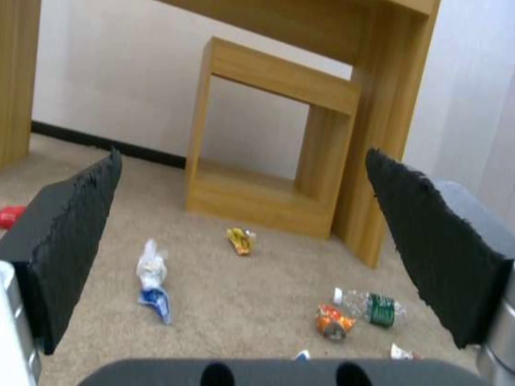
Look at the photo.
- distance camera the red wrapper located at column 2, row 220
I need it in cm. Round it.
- 70 centimeters
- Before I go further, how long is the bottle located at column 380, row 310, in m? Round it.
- 0.18 meters
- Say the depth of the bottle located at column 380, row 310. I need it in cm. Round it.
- 75 centimeters
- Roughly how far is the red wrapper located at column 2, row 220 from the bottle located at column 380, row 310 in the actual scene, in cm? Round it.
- 94 centimeters
